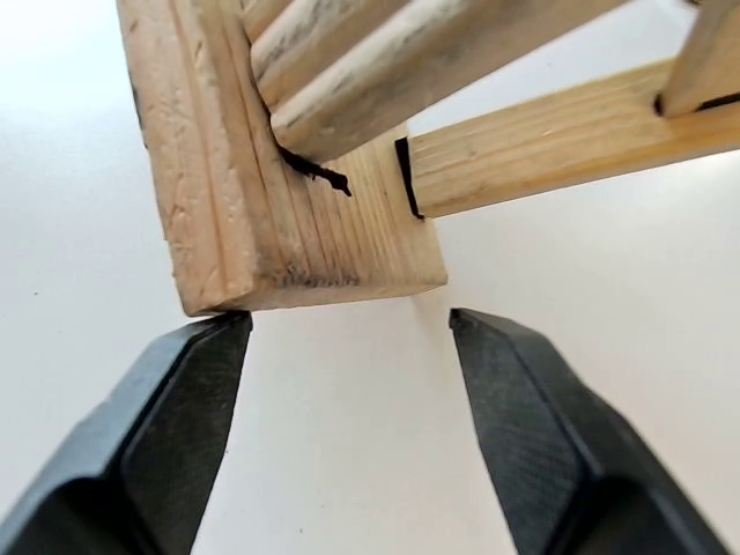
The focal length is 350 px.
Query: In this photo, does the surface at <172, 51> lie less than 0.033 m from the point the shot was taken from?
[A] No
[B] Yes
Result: [A]
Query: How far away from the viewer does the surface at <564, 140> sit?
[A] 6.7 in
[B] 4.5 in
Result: [B]
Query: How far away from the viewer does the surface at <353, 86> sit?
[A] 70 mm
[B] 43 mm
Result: [A]
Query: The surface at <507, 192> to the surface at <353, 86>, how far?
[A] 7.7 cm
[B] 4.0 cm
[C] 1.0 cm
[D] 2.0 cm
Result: [A]
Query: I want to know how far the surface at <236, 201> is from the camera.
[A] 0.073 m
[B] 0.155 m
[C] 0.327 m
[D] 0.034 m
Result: [A]
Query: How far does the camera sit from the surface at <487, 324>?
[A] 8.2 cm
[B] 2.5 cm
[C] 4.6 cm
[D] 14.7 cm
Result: [A]
